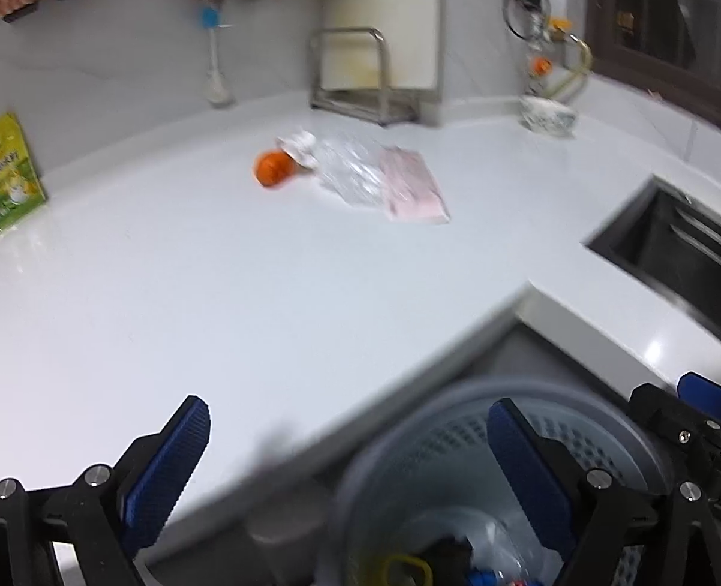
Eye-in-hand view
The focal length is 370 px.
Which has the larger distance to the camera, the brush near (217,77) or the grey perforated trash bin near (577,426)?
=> Ranking the brush near (217,77) and the grey perforated trash bin near (577,426) by depth, the farther comes out as the brush.
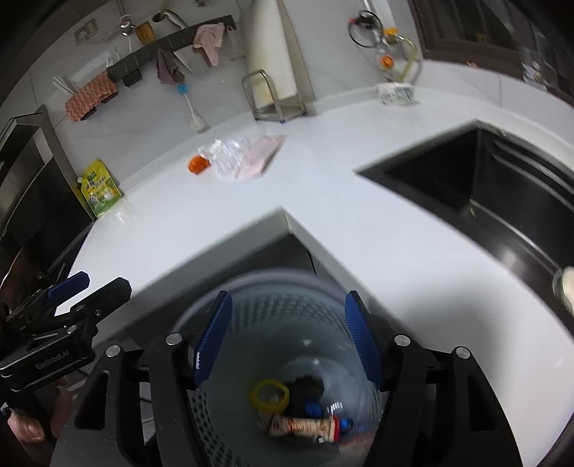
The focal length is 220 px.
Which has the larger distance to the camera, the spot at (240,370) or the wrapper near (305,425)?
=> Ranking the spot at (240,370) and the wrapper near (305,425) by depth, the farther comes out as the spot at (240,370).
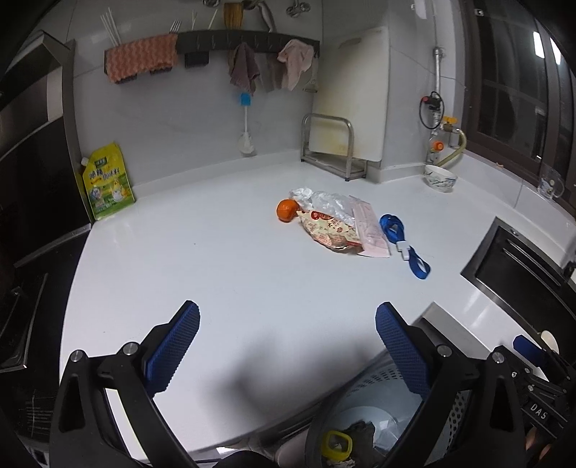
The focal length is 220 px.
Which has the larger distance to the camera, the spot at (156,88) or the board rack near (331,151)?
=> Ranking the spot at (156,88) and the board rack near (331,151) by depth, the farther comes out as the board rack near (331,151).
